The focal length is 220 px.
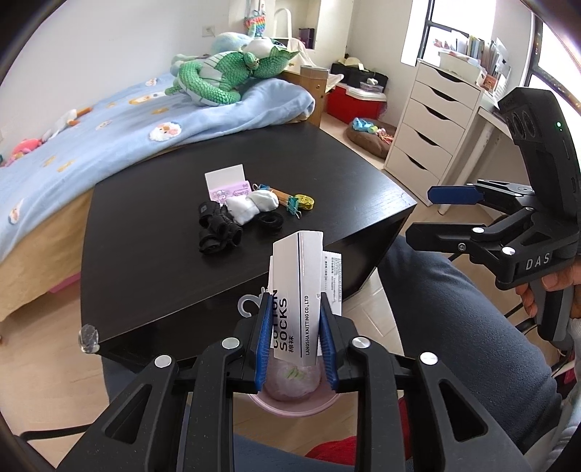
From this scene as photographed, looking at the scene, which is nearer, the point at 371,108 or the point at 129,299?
the point at 129,299

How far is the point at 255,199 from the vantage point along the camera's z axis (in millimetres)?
294

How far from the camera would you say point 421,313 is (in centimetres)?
29.2

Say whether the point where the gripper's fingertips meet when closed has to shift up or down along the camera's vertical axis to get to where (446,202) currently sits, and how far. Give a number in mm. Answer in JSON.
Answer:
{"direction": "up", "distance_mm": 79}

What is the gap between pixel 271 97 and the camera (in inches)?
21.12

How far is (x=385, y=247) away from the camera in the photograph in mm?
481

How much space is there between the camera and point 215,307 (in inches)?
10.19

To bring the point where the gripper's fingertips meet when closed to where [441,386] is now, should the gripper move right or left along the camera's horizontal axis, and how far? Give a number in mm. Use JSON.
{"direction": "right", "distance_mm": 50}

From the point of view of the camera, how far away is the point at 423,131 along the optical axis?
834 mm

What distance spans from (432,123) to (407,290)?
883 mm

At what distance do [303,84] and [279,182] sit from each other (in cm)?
39.3

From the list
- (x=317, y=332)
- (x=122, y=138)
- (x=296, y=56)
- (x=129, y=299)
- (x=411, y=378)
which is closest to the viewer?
(x=411, y=378)

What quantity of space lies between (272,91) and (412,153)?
0.79 metres

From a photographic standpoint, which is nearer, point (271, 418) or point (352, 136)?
point (271, 418)

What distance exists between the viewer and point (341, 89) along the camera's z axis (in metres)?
1.36

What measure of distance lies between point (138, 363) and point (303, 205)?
389 mm

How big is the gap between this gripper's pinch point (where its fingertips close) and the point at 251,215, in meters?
0.19

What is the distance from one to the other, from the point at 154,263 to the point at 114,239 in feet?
0.35

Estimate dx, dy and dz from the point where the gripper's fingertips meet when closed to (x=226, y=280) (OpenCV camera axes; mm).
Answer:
(-79, 5, 123)

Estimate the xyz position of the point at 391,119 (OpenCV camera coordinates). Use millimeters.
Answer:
(798, -1030, 1483)

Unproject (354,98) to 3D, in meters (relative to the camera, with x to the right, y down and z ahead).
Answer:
(0.446, -1.075, 1.322)

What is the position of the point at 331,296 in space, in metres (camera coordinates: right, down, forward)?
(0.022, 0.029, 0.126)

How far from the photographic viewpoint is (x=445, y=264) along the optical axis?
31.9cm

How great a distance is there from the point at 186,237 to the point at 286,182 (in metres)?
0.19

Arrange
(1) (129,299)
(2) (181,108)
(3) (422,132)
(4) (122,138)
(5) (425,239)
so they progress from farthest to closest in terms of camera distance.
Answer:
(3) (422,132)
(2) (181,108)
(4) (122,138)
(1) (129,299)
(5) (425,239)

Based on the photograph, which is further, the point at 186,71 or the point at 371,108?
the point at 371,108

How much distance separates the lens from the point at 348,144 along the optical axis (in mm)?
1301
